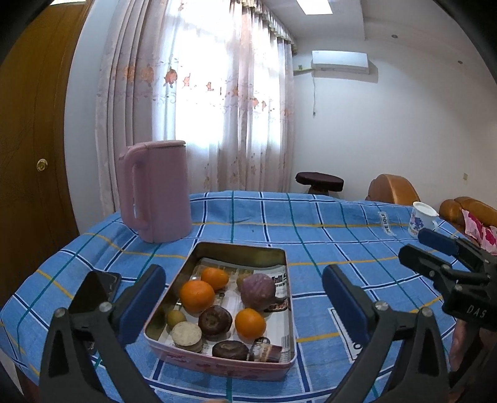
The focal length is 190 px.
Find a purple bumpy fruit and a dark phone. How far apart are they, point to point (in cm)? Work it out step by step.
Purple bumpy fruit: pixel (257, 291), depth: about 21.5 cm
Dark phone: pixel (93, 291), depth: about 21.1 cm
Difference across the image: about 25.7 cm
Depth difference = 21.5 - 21.1 = 0.4 cm
Distance = sqrt(difference across the image^2 + depth difference^2) = sqrt(25.7^2 + 0.4^2) = 25.7 cm
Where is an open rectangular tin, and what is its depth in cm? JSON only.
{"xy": [281, 260], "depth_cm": 30.6}
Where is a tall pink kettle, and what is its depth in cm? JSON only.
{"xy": [155, 192], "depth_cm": 35.5}
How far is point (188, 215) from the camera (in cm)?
43.3
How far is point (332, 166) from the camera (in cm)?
239.3
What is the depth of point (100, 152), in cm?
64.8
